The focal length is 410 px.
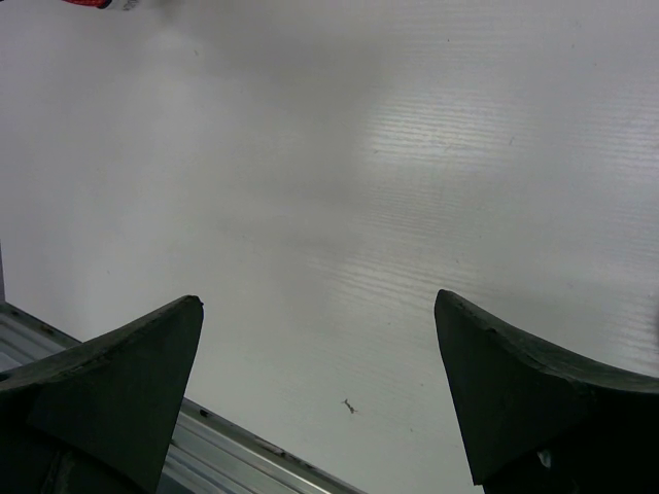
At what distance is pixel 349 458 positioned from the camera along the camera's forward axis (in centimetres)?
33.2

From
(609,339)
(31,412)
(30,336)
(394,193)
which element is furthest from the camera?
(30,336)

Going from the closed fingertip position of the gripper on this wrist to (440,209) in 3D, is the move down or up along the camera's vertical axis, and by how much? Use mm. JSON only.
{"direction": "up", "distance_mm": 46}

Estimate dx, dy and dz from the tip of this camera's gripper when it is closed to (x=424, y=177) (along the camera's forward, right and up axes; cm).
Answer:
(11.8, 6.6, 6.7)

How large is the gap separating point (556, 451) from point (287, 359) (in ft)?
0.962

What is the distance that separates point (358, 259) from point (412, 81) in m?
0.126

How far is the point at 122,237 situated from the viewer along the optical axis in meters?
0.431

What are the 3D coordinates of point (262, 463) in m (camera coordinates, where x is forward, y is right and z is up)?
(0.378, -0.065, -0.200)

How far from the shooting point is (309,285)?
0.324m

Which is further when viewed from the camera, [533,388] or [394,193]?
[394,193]

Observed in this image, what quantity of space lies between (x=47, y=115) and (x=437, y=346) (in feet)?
1.608

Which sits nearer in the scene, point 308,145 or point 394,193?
point 394,193

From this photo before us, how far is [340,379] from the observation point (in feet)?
1.063

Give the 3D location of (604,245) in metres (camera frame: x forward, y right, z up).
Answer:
(0.224, 0.152, 0.002)

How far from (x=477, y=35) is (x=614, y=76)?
77mm

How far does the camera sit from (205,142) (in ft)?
1.157

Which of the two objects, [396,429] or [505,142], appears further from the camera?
[396,429]

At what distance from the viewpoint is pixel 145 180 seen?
1.306 ft

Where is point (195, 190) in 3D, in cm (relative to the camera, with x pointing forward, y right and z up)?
(36.8, -12.4, 5.3)

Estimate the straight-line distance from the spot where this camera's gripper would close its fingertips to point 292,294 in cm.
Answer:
18.7

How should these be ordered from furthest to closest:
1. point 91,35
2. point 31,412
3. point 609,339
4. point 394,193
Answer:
point 91,35 > point 394,193 > point 609,339 > point 31,412

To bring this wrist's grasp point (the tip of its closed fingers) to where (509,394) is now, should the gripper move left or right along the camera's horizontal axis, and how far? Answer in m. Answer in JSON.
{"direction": "right", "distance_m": 0.044}

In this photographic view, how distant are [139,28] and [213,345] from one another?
302 millimetres

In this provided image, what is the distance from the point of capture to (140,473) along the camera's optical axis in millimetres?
102

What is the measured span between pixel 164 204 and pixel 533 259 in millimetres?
323

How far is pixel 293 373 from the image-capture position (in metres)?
0.346

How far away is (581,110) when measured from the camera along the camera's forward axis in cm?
21.9
